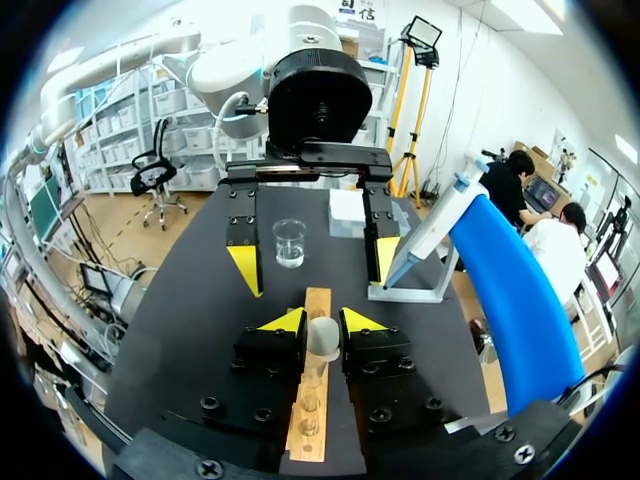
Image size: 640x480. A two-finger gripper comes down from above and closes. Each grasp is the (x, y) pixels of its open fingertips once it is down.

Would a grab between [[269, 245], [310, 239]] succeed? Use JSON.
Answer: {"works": true}

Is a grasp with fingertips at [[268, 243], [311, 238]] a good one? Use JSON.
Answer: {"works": true}

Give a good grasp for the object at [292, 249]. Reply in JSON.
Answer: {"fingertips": [[269, 241], [310, 240]]}

